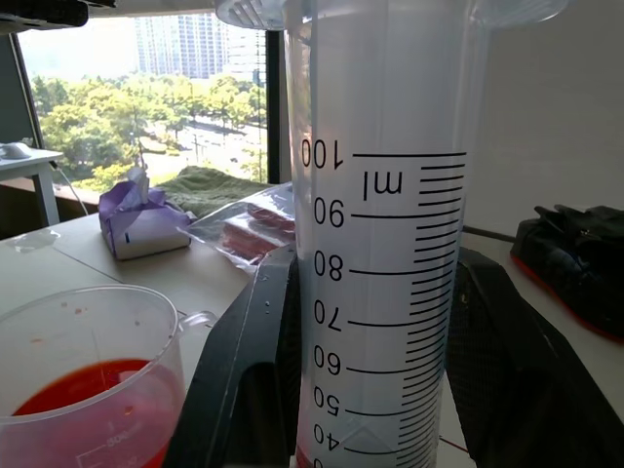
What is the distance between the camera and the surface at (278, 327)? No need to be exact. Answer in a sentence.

Relative to the camera, the surface at (278, 327) sits at a depth of 63 millimetres.

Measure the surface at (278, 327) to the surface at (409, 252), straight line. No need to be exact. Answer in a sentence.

The actual distance between the surface at (278, 327) and the surface at (409, 252) is close to 25 millimetres.

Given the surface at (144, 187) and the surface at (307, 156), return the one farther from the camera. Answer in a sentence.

Ranking the surface at (144, 187) and the surface at (307, 156) by depth, the farther comes out as the surface at (144, 187).

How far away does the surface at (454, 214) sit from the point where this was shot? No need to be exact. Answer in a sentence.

Seen from the camera, the surface at (454, 214) lies at a depth of 67 millimetres.

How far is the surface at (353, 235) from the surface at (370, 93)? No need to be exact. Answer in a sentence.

Going straight from the surface at (353, 235) to the surface at (370, 93) covers 23 millimetres.

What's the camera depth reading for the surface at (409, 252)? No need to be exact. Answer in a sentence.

The camera sees the surface at (409, 252) at a depth of 66 millimetres.

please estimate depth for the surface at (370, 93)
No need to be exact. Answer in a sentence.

The camera is separated from the surface at (370, 93) by 60 millimetres.

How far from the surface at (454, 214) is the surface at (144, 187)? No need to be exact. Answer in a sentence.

Between the surface at (144, 187) and the surface at (454, 214), the distance is 506 millimetres.

